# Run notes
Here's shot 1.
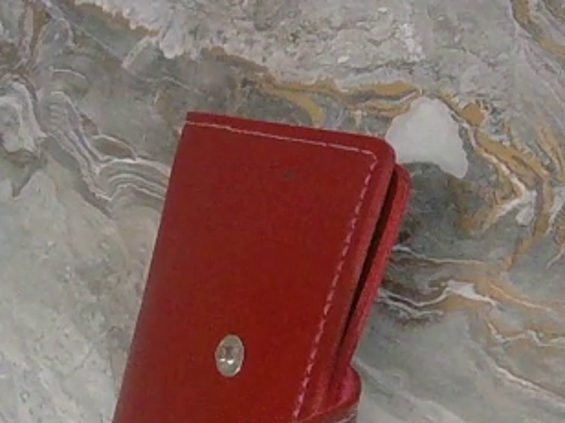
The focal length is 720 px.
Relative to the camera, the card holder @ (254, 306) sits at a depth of 14.9 centimeters.
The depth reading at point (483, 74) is 16.7 centimeters.
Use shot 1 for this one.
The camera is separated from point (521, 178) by 16.3 centimeters.
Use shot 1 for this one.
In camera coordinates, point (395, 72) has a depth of 17.6 centimeters.
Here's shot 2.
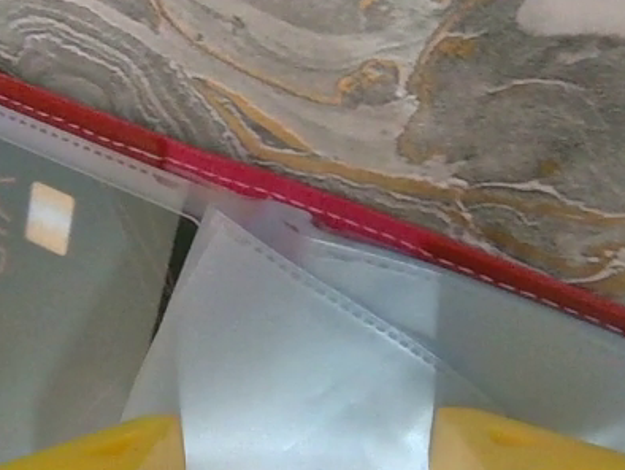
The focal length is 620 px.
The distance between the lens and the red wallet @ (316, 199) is 9.6 centimeters.
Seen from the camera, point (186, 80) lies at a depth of 9.8 centimeters.
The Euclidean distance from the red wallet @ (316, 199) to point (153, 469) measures 4.4 centimeters.
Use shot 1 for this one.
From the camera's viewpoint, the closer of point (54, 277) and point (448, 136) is point (448, 136).
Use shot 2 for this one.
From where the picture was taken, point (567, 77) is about 8.1 centimeters away.
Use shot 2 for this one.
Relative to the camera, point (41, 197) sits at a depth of 11.0 centimeters.
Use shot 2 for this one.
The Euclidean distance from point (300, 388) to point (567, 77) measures 6.3 centimeters.
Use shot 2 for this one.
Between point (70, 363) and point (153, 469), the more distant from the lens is point (70, 363).
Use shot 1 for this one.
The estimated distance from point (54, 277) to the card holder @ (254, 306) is 9.8 centimeters.
